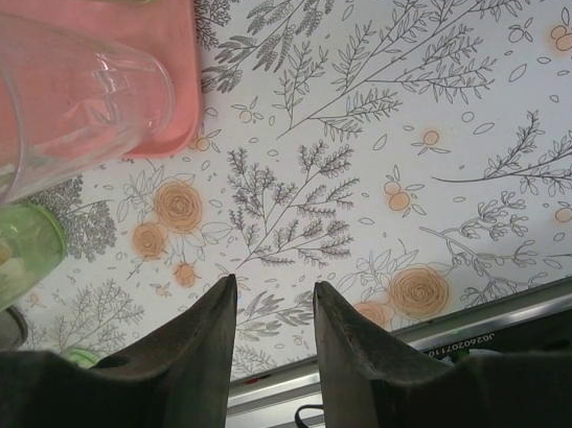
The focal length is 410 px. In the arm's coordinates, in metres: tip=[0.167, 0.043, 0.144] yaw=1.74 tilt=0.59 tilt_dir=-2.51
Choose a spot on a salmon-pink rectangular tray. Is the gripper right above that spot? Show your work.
Salmon-pink rectangular tray: at (159, 27)
Spot straight below the gripper: (336, 198)
Offset right in the image ≈ -0.116 m
Offset up in the image ≈ 0.105 m
Image right, in the arm's axes = (cos(yaw), sin(yaw)) = (cos(1.74), sin(1.74)) = (-0.168, 0.986)
Image up, in the arm's axes = (-sin(yaw), cos(yaw)) = (-0.986, -0.168)
Move = offset right × image right + offset up × image up = -0.116 × (-0.168, 0.986) + 0.105 × (-0.986, -0.168) = (-0.084, -0.132) m
Target = tip + move = (0.167, 0.043) + (-0.084, -0.132) = (0.083, -0.089) m
Distance to move = √((-0.084)² + (-0.132)²) = 0.156 m
Lined up (within 0.02 m)? 0.156 ≥ 0.02, so no
